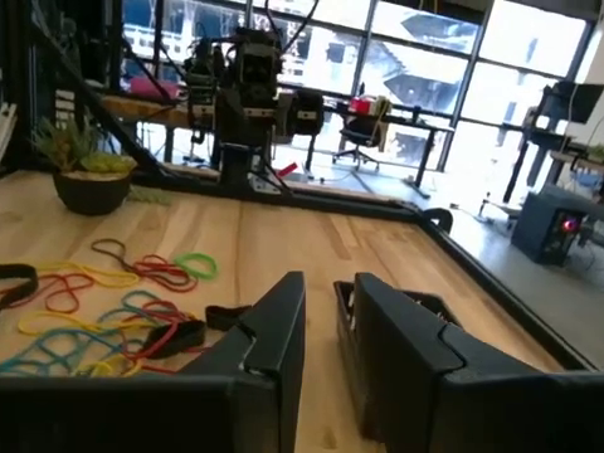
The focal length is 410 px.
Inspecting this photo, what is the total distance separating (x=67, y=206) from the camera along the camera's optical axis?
577 millimetres

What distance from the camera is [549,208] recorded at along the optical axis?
3063mm

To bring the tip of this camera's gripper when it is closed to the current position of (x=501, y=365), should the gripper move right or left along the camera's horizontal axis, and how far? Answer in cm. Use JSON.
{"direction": "right", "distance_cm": 2.0}

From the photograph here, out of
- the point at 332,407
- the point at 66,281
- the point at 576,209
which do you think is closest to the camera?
the point at 332,407

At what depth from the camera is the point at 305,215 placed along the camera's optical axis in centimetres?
73.7

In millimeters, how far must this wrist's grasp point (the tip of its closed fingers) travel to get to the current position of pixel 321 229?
580

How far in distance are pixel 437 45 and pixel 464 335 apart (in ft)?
14.346

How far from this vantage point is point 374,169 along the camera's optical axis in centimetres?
421.5

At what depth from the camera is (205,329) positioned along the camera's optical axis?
0.379 metres

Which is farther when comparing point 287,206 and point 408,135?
point 408,135

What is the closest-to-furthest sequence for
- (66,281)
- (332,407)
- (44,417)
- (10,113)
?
(44,417)
(332,407)
(66,281)
(10,113)

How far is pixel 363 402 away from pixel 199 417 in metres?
0.292

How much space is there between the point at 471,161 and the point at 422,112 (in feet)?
2.417

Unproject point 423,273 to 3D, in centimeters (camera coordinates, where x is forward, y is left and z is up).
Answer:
(59.7, -17.6, -6.8)

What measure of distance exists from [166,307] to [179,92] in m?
1.574

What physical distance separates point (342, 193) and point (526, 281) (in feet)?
7.961

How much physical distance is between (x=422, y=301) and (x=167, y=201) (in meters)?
0.445

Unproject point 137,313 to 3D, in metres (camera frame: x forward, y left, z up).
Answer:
(0.382, 0.153, -0.081)

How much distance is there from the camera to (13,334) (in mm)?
329

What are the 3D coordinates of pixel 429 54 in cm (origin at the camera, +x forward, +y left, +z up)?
(390.6, -121.9, 163.9)

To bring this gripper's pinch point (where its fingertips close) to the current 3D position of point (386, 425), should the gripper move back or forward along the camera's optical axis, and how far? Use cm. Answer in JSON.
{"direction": "back", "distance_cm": 2.6}

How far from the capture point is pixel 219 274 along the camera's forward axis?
48.2 cm

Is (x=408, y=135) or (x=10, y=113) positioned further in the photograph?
(x=408, y=135)

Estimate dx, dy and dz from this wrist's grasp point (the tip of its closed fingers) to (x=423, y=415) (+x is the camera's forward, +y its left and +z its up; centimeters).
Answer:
(-4.2, -1.0, -1.3)

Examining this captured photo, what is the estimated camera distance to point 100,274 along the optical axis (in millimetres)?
434

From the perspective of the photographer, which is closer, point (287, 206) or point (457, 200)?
point (287, 206)

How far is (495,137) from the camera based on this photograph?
4151 mm
